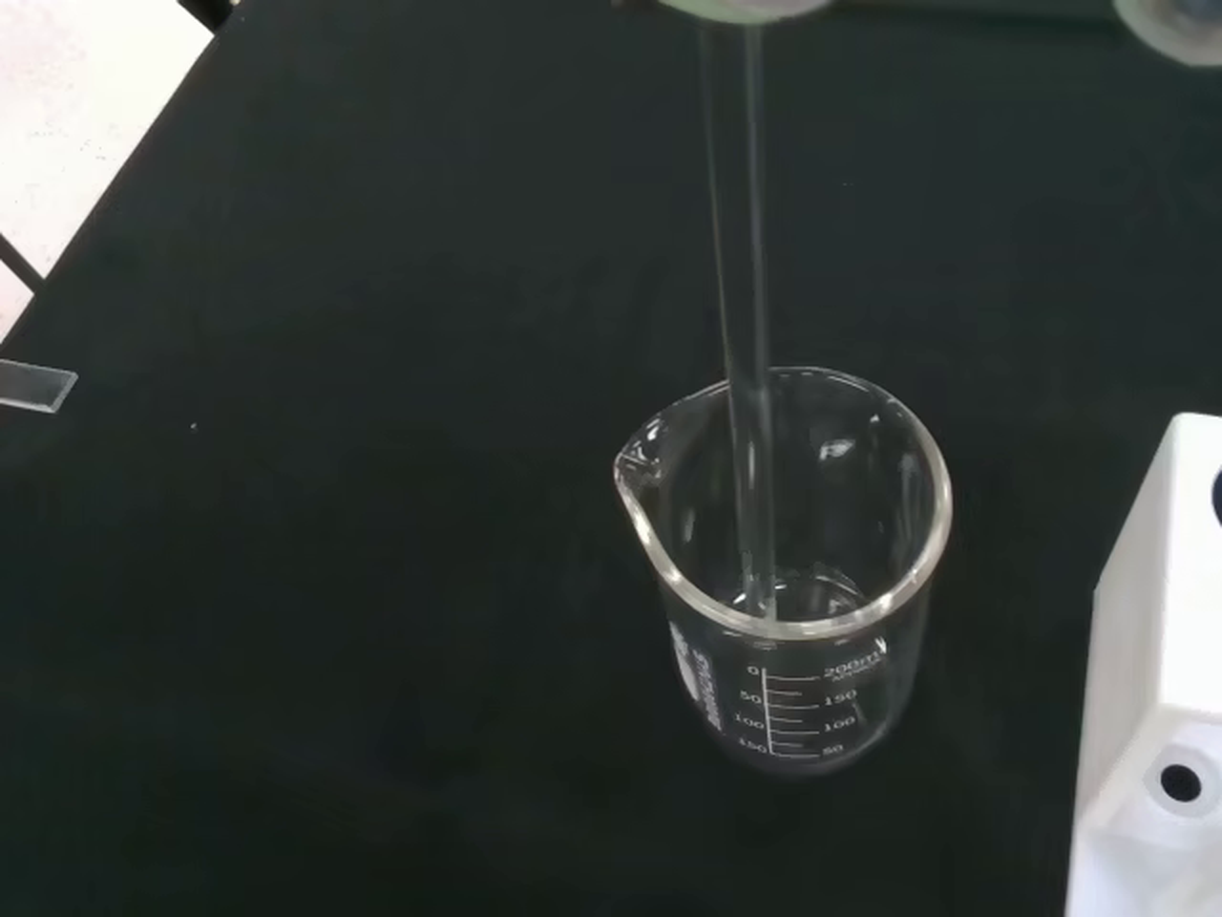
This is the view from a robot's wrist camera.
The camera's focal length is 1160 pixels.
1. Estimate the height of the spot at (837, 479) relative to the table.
Roughly 6.8 centimetres
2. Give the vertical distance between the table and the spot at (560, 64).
Roughly 0.0 centimetres
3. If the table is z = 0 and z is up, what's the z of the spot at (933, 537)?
Roughly 9.9 centimetres
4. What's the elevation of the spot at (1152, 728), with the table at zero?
Roughly 7.3 centimetres
